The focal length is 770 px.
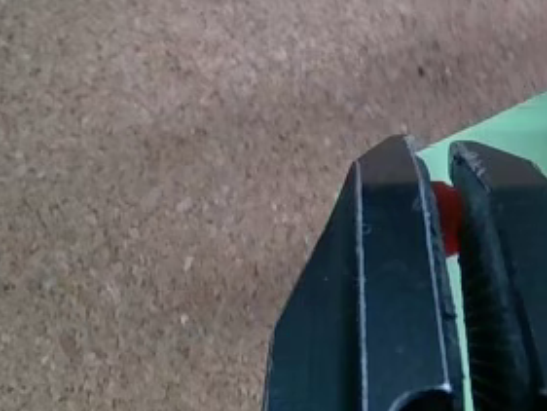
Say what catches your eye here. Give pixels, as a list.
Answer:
- red pushpin (448, 217)

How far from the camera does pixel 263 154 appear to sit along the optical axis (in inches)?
7.24

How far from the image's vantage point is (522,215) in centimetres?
7.6

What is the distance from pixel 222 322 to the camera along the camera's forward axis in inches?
6.67

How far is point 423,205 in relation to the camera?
78mm

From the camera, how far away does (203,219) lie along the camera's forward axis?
0.18 m

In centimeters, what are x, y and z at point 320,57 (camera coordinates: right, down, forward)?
(1.2, -3.8, 19.4)

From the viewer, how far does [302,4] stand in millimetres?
200

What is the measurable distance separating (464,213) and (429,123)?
0.10m

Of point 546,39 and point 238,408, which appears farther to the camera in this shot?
point 546,39

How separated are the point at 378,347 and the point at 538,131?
94mm

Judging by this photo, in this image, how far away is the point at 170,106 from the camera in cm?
18.8

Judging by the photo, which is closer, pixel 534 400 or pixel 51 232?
pixel 534 400

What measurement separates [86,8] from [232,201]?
0.07 metres

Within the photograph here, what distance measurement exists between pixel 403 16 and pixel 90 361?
0.374ft

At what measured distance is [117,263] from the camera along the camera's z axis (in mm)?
174

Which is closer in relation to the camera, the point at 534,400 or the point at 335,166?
the point at 534,400

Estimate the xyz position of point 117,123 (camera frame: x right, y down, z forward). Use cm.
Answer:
(-3.7, -2.0, 18.6)
